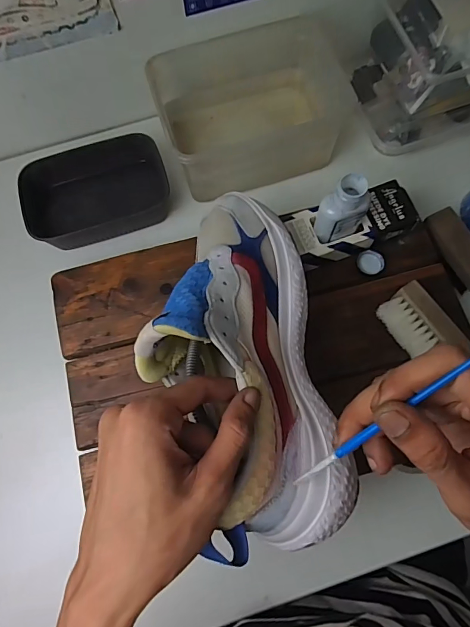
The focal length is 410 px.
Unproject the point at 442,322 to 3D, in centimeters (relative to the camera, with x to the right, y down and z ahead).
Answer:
(19.9, 0.9, 39.4)

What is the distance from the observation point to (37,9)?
405mm

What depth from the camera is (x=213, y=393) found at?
0.258 meters

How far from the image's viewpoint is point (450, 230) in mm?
460

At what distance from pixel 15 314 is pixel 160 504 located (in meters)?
0.415

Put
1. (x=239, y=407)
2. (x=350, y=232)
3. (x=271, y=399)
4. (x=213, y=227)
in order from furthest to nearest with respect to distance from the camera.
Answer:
(x=350, y=232) → (x=213, y=227) → (x=271, y=399) → (x=239, y=407)

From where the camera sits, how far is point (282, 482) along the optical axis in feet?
0.870

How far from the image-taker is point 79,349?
43.2 centimetres

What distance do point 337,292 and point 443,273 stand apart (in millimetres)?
115

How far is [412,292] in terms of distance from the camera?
0.403 metres

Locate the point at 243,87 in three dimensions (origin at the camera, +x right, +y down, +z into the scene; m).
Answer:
(0.010, -0.291, 0.529)

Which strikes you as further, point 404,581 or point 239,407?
point 404,581

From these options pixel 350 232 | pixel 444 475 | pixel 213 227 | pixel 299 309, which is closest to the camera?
pixel 444 475

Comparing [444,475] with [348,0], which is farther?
[348,0]

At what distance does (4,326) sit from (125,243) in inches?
7.23

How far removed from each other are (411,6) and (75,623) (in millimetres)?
637

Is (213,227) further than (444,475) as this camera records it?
Yes

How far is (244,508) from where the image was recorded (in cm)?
24.4

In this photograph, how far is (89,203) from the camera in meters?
0.535

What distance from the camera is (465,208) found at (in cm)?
49.8

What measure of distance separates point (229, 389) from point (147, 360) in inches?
2.53

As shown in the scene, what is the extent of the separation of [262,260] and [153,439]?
180 mm

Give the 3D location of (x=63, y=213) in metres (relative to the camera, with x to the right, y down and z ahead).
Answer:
(-0.220, -0.129, 0.529)
